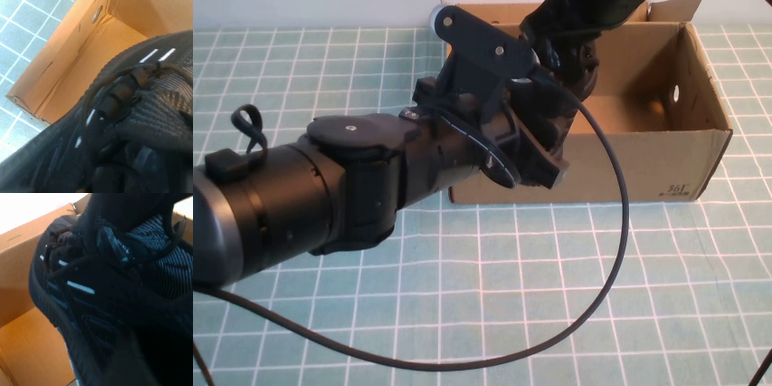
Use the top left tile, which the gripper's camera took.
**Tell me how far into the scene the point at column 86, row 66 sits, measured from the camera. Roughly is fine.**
37 cm

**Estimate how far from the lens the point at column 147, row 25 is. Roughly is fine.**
36 cm

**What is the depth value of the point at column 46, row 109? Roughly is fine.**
35 cm

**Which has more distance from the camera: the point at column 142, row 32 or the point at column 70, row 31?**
The point at column 142, row 32

